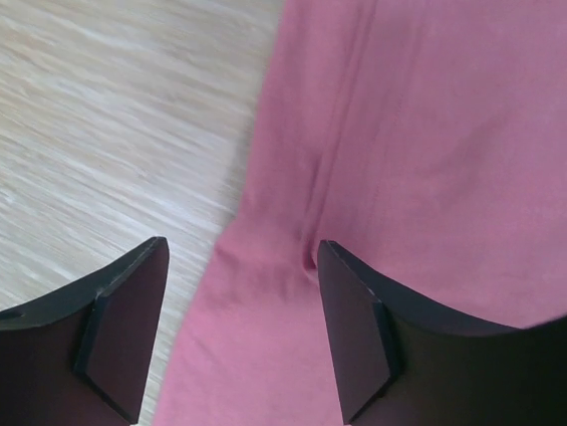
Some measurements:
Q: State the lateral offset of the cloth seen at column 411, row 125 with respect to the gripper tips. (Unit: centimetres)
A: 7.6 centimetres right
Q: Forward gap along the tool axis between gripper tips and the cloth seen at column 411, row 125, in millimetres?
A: 56 millimetres
